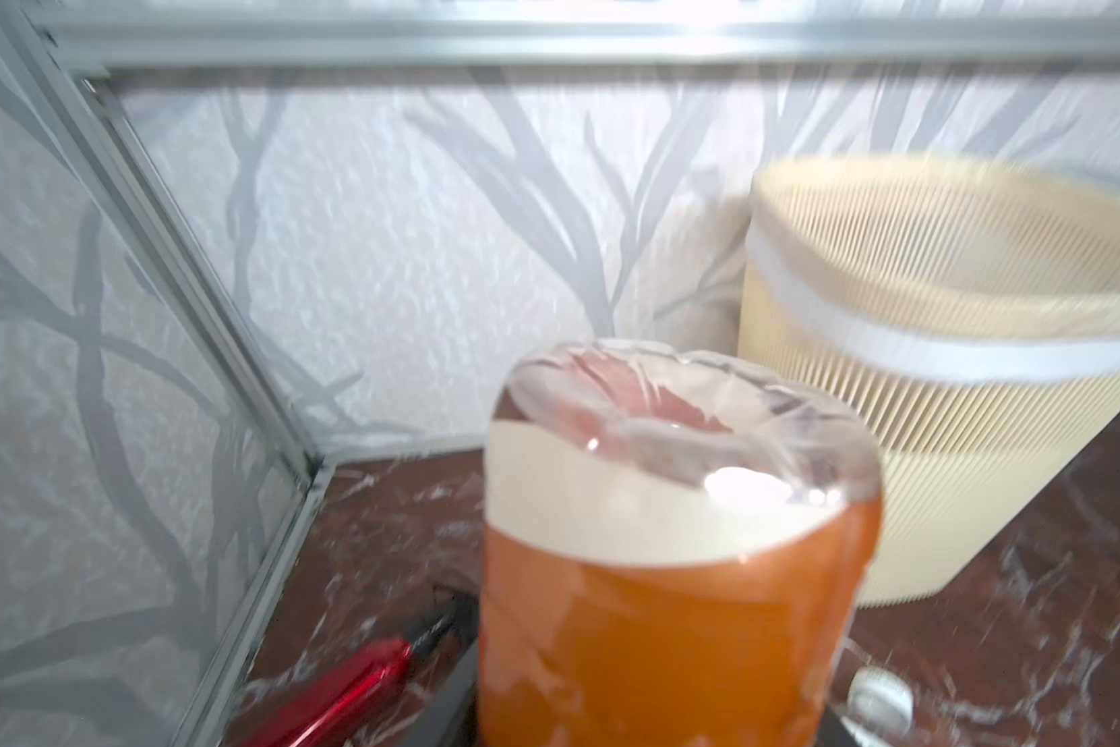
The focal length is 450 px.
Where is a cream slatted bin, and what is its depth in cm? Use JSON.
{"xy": [1014, 335], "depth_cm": 21.6}
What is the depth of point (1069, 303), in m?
0.207
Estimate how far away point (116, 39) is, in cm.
31.8
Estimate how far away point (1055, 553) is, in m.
0.454
